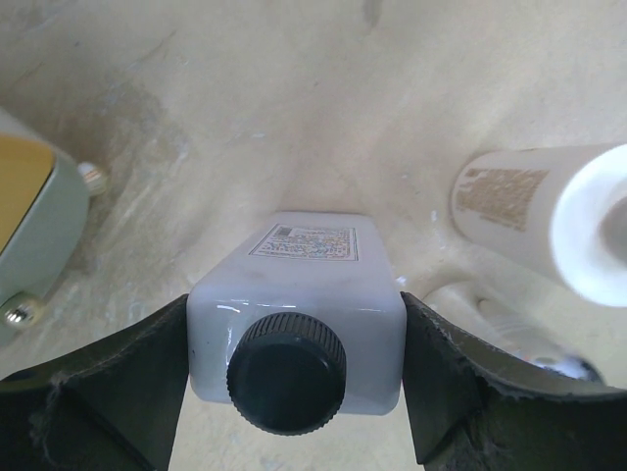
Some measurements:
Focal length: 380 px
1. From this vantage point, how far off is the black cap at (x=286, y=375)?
11 cm
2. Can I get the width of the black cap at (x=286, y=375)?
3 cm
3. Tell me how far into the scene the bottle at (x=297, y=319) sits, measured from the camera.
11 cm
